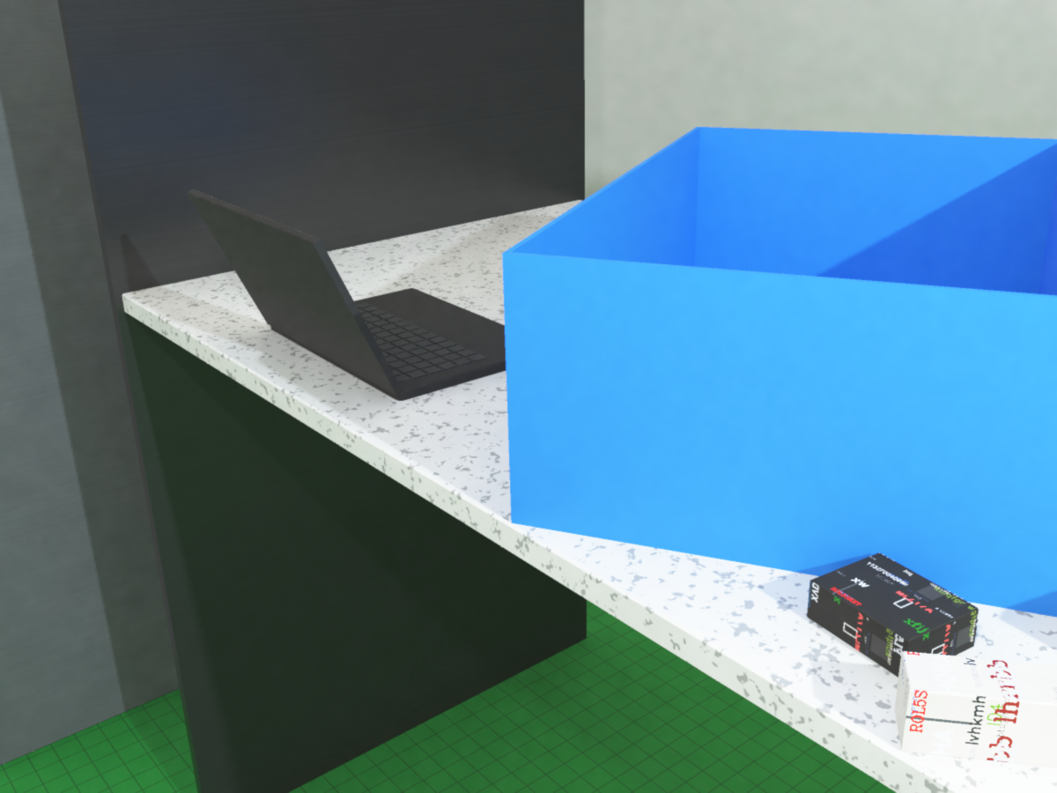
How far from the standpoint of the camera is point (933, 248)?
1.244 meters

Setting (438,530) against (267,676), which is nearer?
(267,676)

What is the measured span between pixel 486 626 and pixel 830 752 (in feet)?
2.213

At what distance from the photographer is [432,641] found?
6.682 ft

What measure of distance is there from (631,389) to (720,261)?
0.602 metres

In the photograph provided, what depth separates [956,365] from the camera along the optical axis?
2.276ft

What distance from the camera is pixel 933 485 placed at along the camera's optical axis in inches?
28.67

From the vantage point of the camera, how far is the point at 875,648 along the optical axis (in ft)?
2.247

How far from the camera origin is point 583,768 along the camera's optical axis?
1.957 metres

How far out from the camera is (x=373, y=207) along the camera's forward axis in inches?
66.57

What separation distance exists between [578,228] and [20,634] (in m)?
1.512

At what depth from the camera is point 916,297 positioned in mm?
687

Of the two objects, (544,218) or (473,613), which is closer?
(544,218)

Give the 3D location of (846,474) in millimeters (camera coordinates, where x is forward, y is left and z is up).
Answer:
(748, -218, -53)

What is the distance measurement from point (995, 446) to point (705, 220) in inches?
26.69

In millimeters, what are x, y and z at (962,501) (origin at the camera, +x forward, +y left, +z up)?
(725, -288, -70)

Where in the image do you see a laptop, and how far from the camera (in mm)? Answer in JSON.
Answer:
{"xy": [331, 320], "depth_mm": 1102}

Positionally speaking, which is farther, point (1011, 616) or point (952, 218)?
point (952, 218)
